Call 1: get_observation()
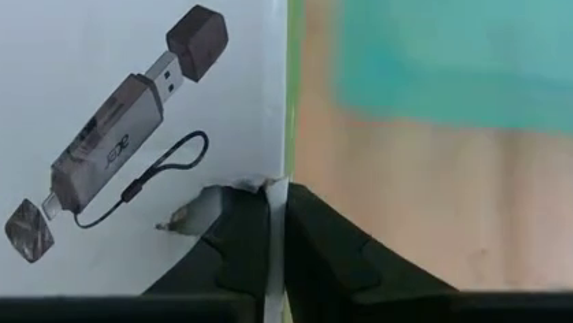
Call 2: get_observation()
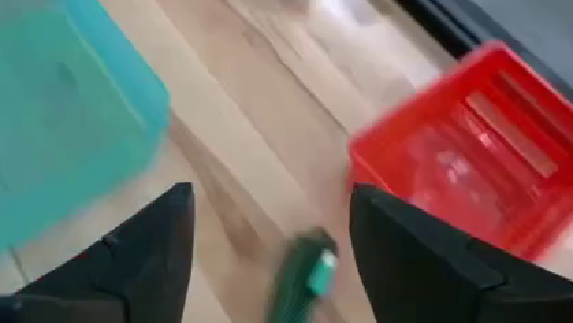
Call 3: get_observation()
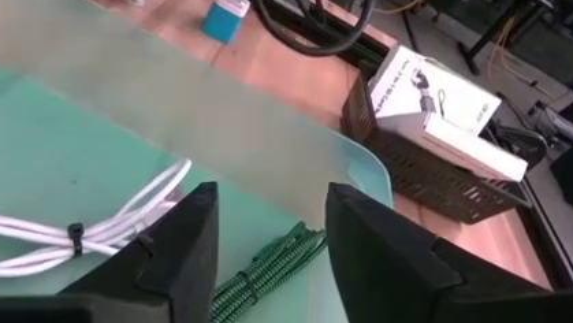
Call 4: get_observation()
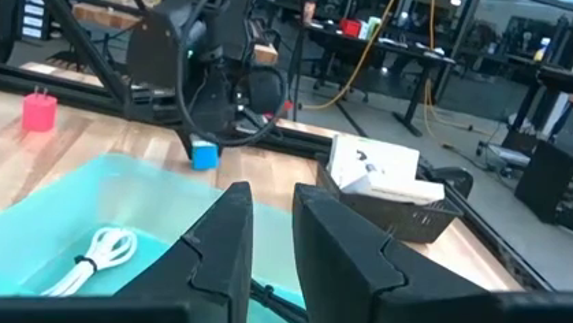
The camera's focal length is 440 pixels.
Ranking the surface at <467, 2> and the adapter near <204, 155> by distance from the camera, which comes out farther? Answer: the surface at <467, 2>
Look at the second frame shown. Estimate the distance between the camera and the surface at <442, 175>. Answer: about 33.7 centimeters
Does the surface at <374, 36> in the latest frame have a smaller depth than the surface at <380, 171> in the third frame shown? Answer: no
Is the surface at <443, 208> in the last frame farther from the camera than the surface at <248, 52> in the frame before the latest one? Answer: yes
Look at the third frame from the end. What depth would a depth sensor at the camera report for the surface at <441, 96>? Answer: about 31.6 centimeters
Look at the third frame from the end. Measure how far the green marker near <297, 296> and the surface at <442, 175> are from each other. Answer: about 14.2 centimeters
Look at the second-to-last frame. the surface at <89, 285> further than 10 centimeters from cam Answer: no
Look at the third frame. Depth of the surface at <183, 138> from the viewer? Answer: about 27.8 centimeters
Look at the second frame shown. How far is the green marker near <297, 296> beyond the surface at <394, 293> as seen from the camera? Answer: about 18.3 centimeters
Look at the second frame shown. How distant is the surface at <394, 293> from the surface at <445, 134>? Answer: about 28.0 centimeters
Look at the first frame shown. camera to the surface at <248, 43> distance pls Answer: about 9.8 centimeters
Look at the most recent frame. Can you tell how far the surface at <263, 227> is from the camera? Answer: about 39.6 centimeters
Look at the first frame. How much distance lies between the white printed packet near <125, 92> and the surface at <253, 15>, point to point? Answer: about 3.5 centimeters
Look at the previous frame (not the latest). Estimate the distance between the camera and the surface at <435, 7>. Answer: about 412.0 centimeters
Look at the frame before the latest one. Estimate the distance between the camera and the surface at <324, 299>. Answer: about 27.2 centimeters
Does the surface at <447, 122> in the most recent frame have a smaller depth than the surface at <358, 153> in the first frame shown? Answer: no
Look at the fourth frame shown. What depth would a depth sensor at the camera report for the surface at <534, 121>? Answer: about 402.9 centimeters
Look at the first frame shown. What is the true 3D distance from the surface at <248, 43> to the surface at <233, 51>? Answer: about 0.4 centimeters
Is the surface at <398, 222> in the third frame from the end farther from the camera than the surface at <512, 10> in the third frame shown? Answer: no
